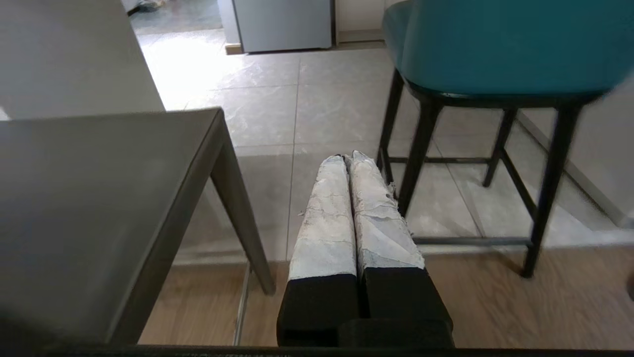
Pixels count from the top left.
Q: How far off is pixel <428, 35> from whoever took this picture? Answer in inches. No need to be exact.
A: I'd estimate 19 in.
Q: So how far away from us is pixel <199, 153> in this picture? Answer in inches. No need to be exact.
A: That's 16 in.
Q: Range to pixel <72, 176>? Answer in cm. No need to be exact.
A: About 38 cm.
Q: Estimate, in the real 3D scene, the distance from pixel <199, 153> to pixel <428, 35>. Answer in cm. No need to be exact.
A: Best guess: 38 cm.
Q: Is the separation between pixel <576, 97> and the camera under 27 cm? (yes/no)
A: no
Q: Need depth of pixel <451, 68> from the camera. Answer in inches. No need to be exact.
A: Somewhere near 20 in.
